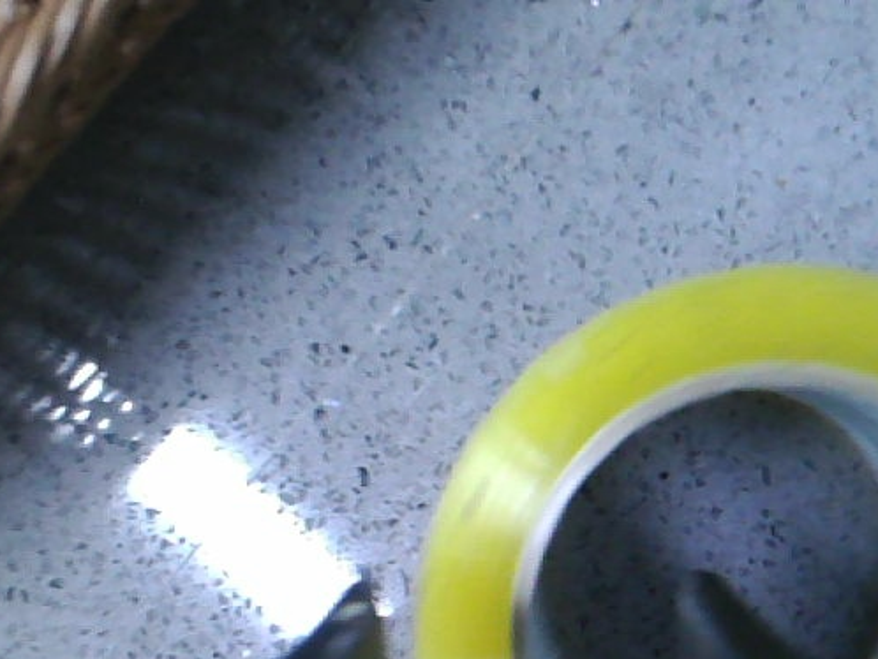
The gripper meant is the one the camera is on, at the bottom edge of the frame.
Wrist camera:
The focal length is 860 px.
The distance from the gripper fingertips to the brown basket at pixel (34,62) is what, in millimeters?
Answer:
Roughly 114 millimeters.
